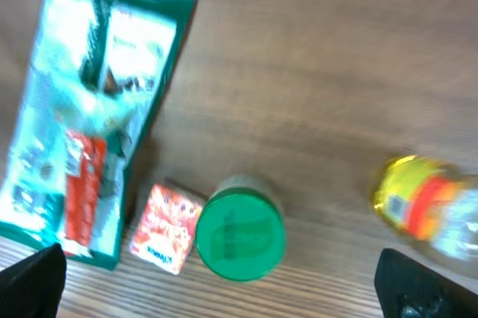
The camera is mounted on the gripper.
Measured along the approach axis, the fingertips are short of the bottle at (467, 221) by seven centimetres.
From the end effector fingertips to the red-orange packet at (165, 232) it is twenty-one centimetres.
Aligning the TCP with the green-capped container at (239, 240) requires a shift to the right.
The gripper's remaining advance to be level with the green-capped container is eleven centimetres.
Measured against the claw, the bottle at (467, 221) lies right.
